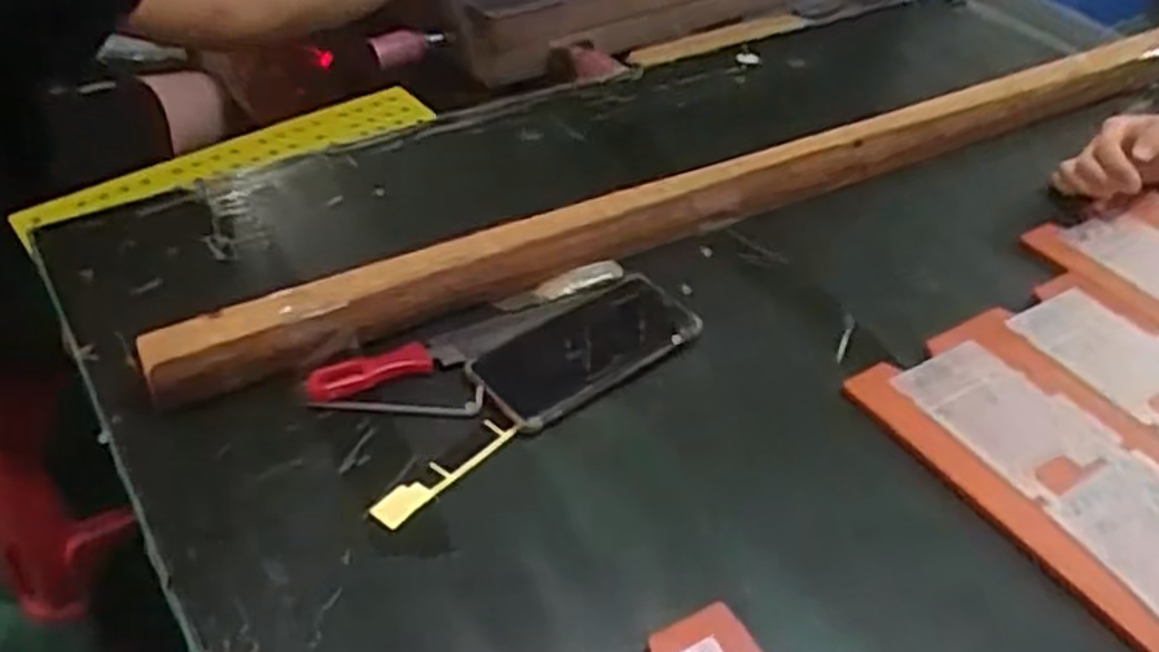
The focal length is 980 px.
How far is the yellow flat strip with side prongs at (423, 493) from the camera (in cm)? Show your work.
Edge pixels: (378, 523), (501, 427)
True size across the line of sight ≈ 9.9 cm
Size in pixels = sqrt((501 - 378)^2 + (523 - 427)^2) = 156 px
Distance from the camera = focal length * true size / size in pixels = 980 * 9.9 / 156 = 62.2 cm
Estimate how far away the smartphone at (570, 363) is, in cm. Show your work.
Edge pixels: (494, 403), (677, 297)
True size across the line of sight ≈ 15.1 cm
Size in pixels = sqrt((677 - 494)^2 + (403 - 297)^2) = 211 px
Distance from the camera = focal length * true size / size in pixels = 980 * 15.1 / 211 = 70.1 cm
